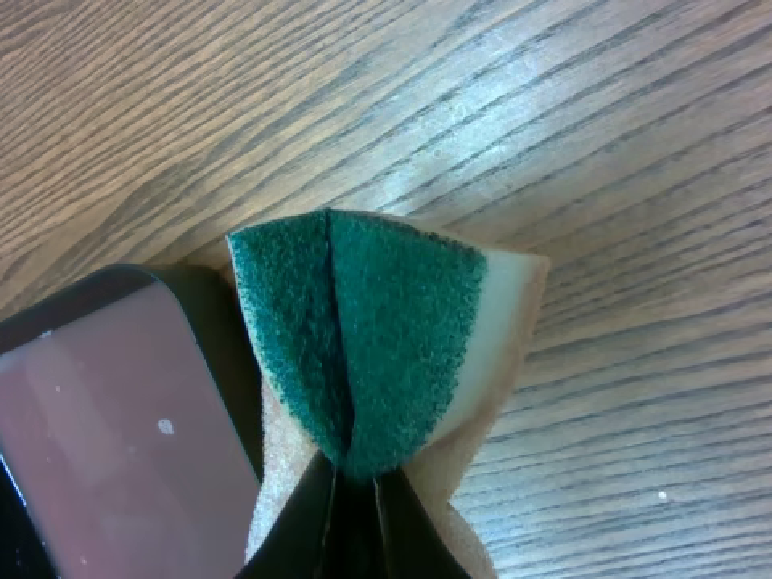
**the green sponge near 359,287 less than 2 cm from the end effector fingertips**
no

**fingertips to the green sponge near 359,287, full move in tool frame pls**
right by 0.1 cm; up by 3.6 cm; forward by 0.6 cm

